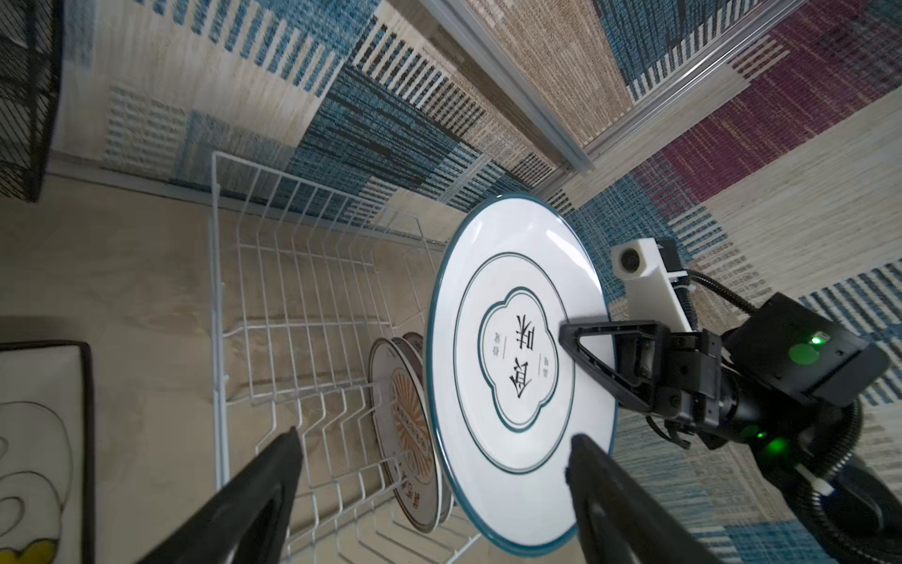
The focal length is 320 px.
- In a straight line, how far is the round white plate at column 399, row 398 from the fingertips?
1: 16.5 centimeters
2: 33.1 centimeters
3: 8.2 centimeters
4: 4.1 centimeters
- 2
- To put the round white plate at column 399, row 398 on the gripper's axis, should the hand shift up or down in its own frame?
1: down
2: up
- 1
